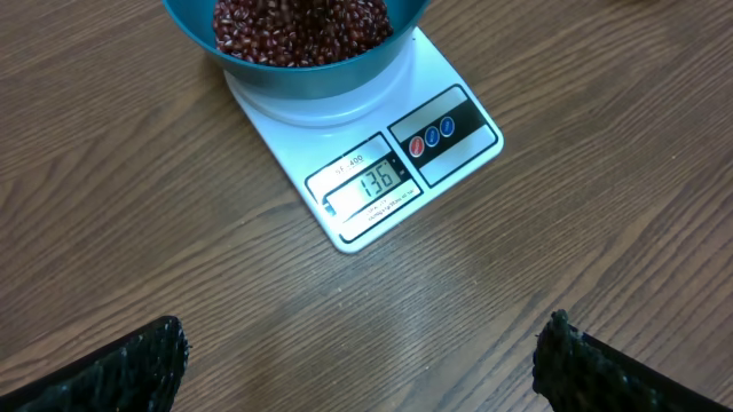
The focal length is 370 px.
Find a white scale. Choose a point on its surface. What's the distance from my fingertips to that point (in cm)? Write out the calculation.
Where the fingertips would meet: at (364, 338), depth: about 9.5 cm
White scale: at (375, 147), depth: about 27.1 cm
Ahead = object depth - fingertip depth = 27.1 - 9.5 = 17.6 cm
Right of the fingertips: about 0.6 cm
Down from the fingertips: about -7.7 cm
Straight-line distance = sqrt(ahead^2 + right^2 + down^2) = sqrt(17.6^2 + 0.6^2 + (-7.7)^2) = 19.2 cm
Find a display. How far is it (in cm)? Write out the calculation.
Location: (372, 183)
Opposite edges: (334, 210), (393, 168)
Size in the image = sqrt((393 - 334)^2 + (210 - 168)^2) = 72 px
Physical size: about 5.2 cm
Distance from the camera = focal length * physical size / size in the image = 370 * 5.2 / 72 = 26.7 cm
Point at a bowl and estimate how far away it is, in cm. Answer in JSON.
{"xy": [318, 81], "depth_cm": 21.3}
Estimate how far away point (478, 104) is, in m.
0.284
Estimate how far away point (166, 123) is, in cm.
29.6
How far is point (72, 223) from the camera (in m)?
0.273
